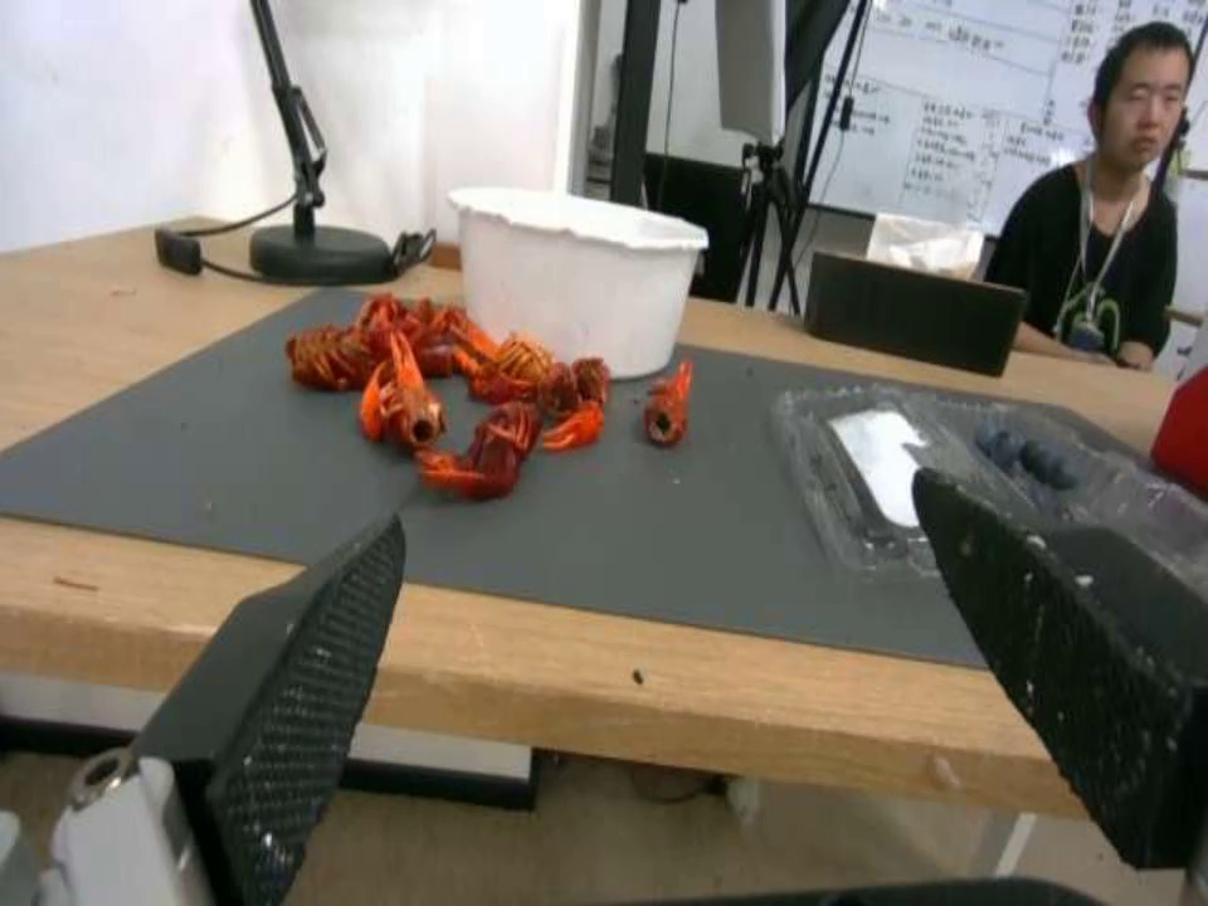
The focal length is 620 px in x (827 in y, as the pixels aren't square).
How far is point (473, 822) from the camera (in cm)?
112.6
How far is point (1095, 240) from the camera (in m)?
1.75
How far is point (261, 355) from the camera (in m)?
0.44
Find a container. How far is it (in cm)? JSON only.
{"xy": [580, 274], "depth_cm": 45.4}
